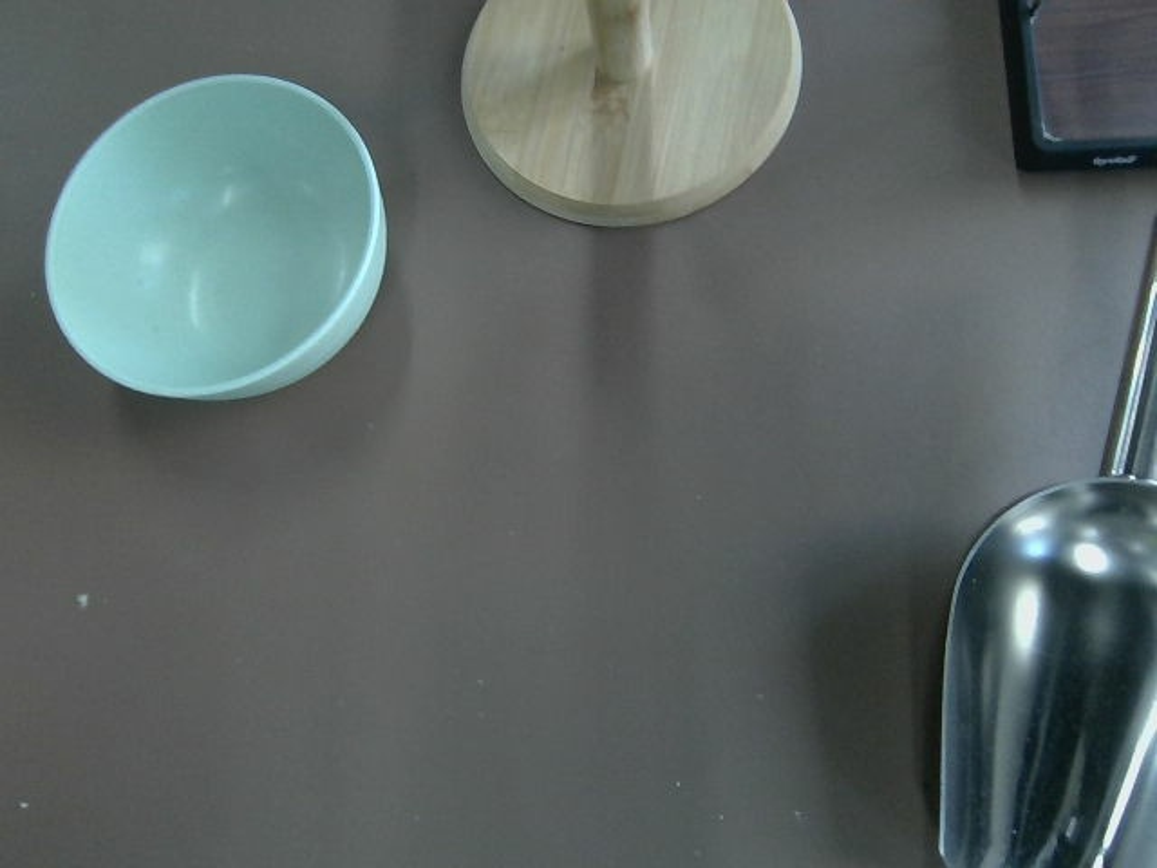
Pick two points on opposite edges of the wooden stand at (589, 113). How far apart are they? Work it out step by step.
Physical span ≈ 14.2 cm
Opposite edges: (465, 113), (792, 113)
Span in the image = 792 - 465 = 327 px
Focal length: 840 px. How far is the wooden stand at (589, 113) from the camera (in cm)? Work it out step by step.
Depth = focal length · physical span / span in the image = 840 · 14.2 / 327 = 36.5 cm
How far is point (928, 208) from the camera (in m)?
0.34
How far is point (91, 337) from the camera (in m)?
0.32
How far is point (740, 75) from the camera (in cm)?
35.7
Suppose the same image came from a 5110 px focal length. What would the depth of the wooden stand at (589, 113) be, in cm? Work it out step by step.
Depth = focal length · physical span / span in the image = 5110 · 14.2 / 327 = 221.9 cm
